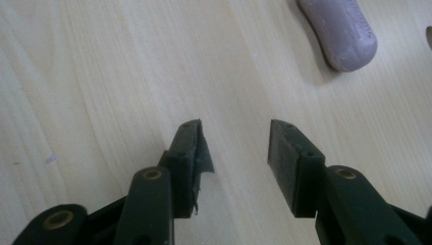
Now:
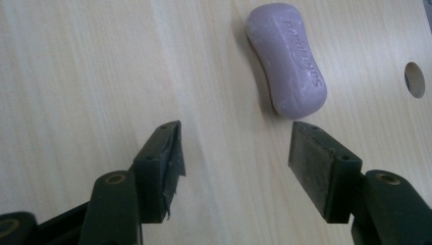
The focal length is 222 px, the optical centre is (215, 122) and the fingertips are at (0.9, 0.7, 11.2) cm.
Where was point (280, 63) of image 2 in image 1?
[335, 19]
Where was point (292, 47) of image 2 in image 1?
[346, 4]
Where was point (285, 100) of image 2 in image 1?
[344, 52]
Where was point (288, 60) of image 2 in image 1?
[344, 16]
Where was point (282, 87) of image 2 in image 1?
[340, 40]
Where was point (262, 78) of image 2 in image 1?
[314, 38]
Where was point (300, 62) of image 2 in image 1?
[354, 17]
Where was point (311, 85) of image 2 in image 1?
[365, 36]
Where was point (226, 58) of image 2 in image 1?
[284, 22]
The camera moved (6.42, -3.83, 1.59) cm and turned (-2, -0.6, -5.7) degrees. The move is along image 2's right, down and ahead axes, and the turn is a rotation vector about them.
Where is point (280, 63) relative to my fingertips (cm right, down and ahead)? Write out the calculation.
In image 1: (335, 19)
Lens distortion: small
Without the rotation = (335, 19) rotated by (2, 0.6, 5.7) degrees = (350, 22)
Disparity in x = 350 − 280 = 70 px
Pixels from centre = 350 − 215 = 135 px
Depth = (focal length × move right − pixels from centre × move ahead) / disparity = (222 × 6.42 − 135 × 1.59) / 70 = (1425.24 − 214.65) / 70 = 1210.59 / 70 = 17.3 cm
Right of the camera = (x − centre x) × depth / focal length = (280 − 215) × 17.3 / 222 = 5.1 cm
Down from the camera = (y − centre y) × depth / focal length = (63 − 122) × 17.3 / 222 = -4.6 cm
Offset = (right, down, depth) − fingertips = (5.1, -4.6, 17.3) − (0.9, 0.7, 11.2) = (4.2, -5.3, 6.1) cm
Between the fingers? no
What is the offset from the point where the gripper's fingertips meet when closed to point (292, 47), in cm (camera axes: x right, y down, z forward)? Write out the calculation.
In image 1: (346, 4)
Lens distortion: small
Without the rotation = (346, 4) rotated by (2, 0.6, 5.7) degrees = (363, 7)
Disparity in x = 363 − 292 = 71 px
Pixels from centre = 363 − 215 = 148 px
Depth = (focal length × move right − pixels from centre × move ahead) / disparity = (222 × 6.42 − 148 × 1.59) / 71 = (1425.24 − 235.32) / 71 = 1189.92 / 71 = 16.8 cm
Right of the camera = (x − centre x) × depth / focal length = (292 − 215) × 16.8 / 222 = 5.8 cm
Down from the camera = (y − centre y) × depth / focal length = (47 − 122) × 16.8 / 222 = -5.7 cm
Offset = (right, down, depth) − fingertips = (5.8, -5.7, 16.8) − (0.9, 0.7, 11.2) = (4.9, -6.4, 5.6) cm
Between the fingers? no
